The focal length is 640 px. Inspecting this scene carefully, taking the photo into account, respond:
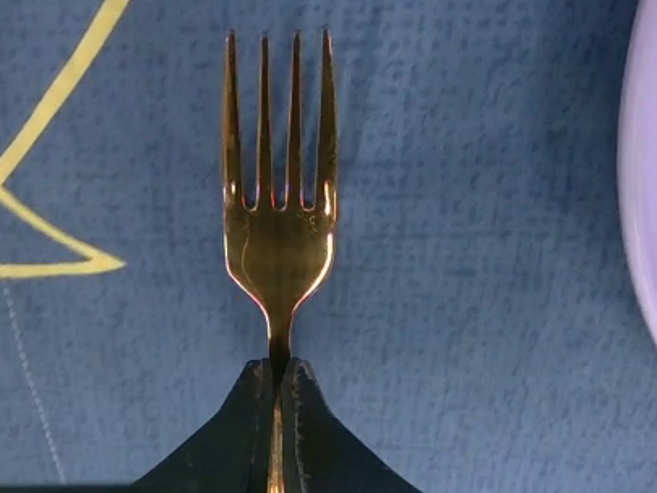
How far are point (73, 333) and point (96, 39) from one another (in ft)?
0.24

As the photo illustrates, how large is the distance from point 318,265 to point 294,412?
3.7 cm

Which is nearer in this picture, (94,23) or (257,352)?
(94,23)

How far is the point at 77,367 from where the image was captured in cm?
16.0

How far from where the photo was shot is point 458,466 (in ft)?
0.55

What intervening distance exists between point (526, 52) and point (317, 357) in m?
0.08

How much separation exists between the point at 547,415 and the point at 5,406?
0.14 m

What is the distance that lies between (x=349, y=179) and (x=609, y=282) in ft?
0.20

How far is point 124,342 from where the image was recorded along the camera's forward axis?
156 millimetres

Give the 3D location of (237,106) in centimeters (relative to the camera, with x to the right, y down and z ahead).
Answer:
(-1.8, -2.8, 12.8)

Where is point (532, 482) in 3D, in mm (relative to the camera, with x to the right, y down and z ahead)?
(55, 63, 170)

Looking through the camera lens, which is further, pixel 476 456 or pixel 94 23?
pixel 476 456

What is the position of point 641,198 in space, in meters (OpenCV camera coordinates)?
(0.054, -0.008, 0.115)

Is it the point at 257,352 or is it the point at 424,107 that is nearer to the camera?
the point at 424,107

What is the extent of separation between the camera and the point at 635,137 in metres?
0.11

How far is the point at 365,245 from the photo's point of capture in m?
0.14

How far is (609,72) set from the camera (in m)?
0.13

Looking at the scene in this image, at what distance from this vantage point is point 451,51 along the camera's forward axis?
125mm

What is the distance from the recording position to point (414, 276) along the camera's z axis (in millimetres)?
145

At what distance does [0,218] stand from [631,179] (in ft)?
0.43

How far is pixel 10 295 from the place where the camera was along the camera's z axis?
0.496 ft
